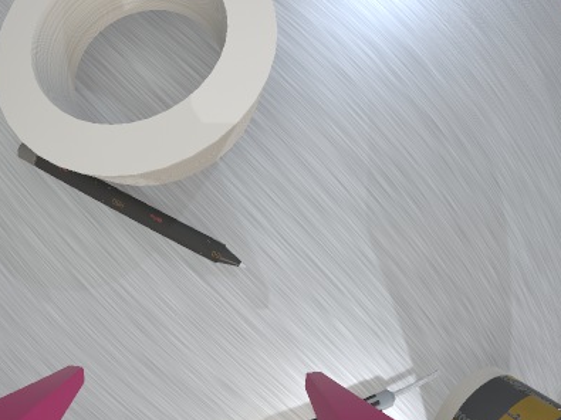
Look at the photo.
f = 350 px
The real-world distance between the pen at 135,210 and pixel 519,6 is approximately 12.0 in.
The pen at 135,210 is at a depth of 5.7 in.
Pixel 450,48 sits 7.3 in from the camera.
Seen from the camera, pixel 124,322 lies at a depth of 6.0 in.
The distance separating pixel 415,111 and pixel 450,48 is roughly 2.2 in.
